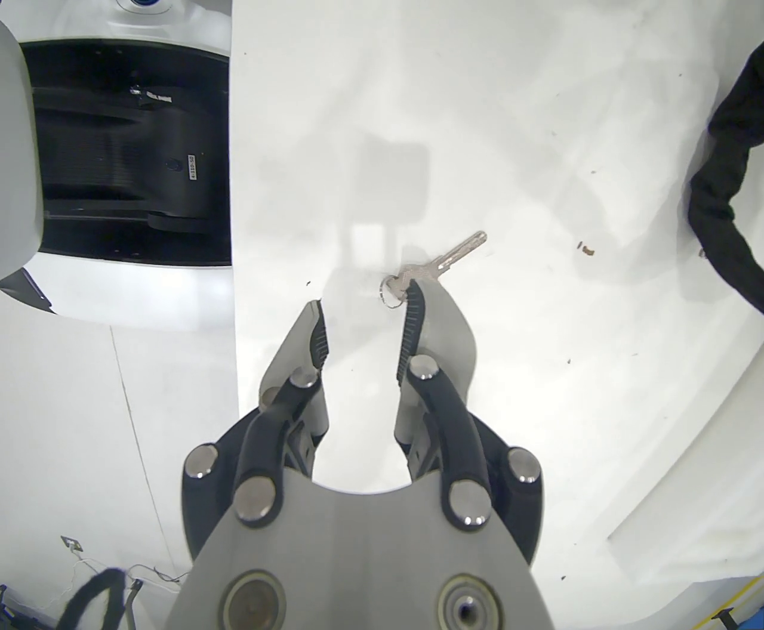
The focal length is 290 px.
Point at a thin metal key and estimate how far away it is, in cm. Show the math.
Position in the image: (436, 268)
Edge pixels: (391, 292), (481, 231)
Span in the image = √((481 − 391)² + (292 − 231)²) = 109 px
Real span ≈ 6.5 cm
Depth = focal length × real span / span in the image = 290 × 6.5 / 109 = 17.3 cm
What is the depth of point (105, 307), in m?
0.497
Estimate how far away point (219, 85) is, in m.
0.393
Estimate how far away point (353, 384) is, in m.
0.209
